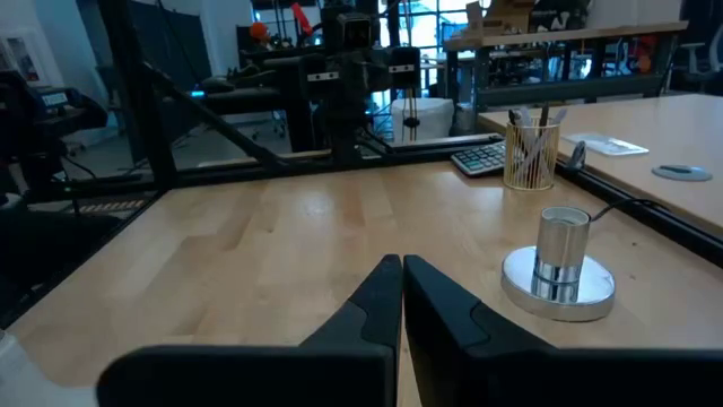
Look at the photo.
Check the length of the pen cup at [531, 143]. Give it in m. 0.119 meters
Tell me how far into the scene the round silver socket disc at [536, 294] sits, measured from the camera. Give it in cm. 33.4 centimeters
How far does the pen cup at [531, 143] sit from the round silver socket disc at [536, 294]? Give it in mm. 302 millimeters
